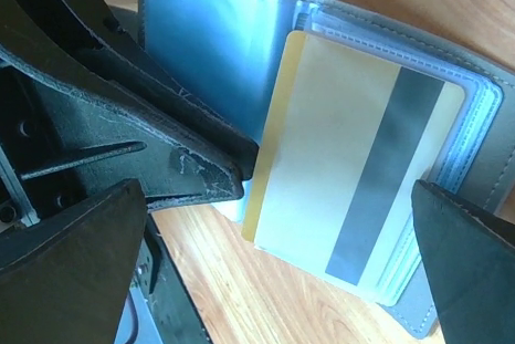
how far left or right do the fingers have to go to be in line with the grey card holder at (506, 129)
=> 6.6 cm right to line up with the grey card holder at (506, 129).
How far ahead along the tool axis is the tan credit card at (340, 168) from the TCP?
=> 0.8 cm from the fingertips.
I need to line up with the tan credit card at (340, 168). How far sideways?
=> About 2.4 cm right.
